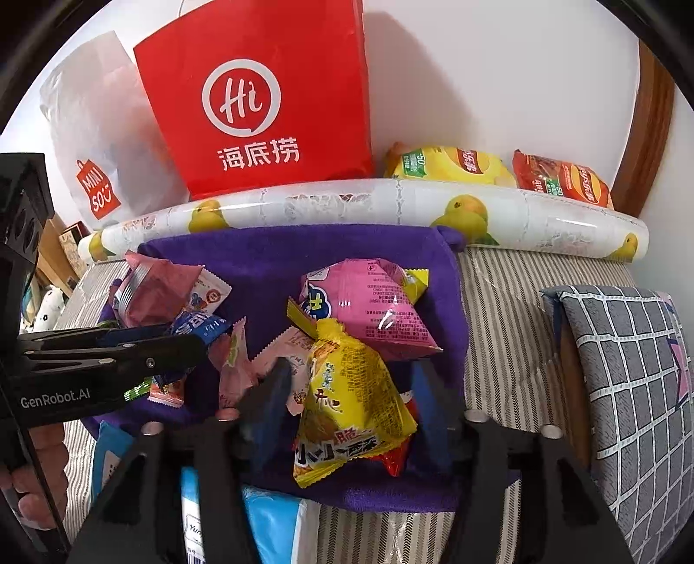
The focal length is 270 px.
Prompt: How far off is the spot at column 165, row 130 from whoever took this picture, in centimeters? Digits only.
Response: 20

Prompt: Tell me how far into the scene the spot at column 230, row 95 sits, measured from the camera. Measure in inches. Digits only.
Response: 7

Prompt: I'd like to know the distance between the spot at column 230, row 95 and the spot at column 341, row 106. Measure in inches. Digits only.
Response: 4

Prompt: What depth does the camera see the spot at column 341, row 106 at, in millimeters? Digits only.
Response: 192

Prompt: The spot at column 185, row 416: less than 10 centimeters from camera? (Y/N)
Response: N.

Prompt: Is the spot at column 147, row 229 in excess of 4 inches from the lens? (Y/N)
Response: Y.

